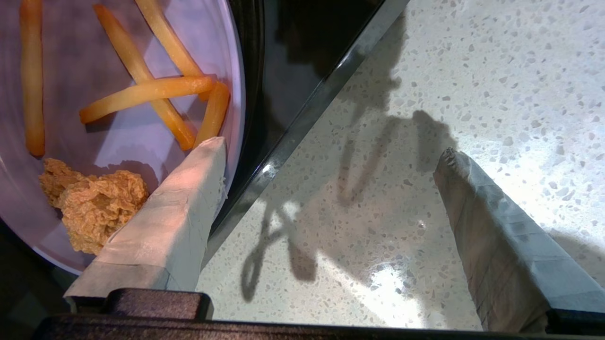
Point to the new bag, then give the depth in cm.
No new bag in view, so I can't say.
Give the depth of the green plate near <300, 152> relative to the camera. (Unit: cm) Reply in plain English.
No green plate in view, so I can't say.
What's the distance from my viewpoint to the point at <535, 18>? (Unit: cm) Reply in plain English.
The point at <535, 18> has a depth from the camera of 14.6 centimetres.
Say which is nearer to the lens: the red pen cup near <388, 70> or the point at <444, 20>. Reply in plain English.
I don't see the red pen cup anywhere in the frame.
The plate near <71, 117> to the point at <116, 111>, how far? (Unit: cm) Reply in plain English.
The 3D distance between the plate near <71, 117> and the point at <116, 111> comes to 4.4 centimetres.
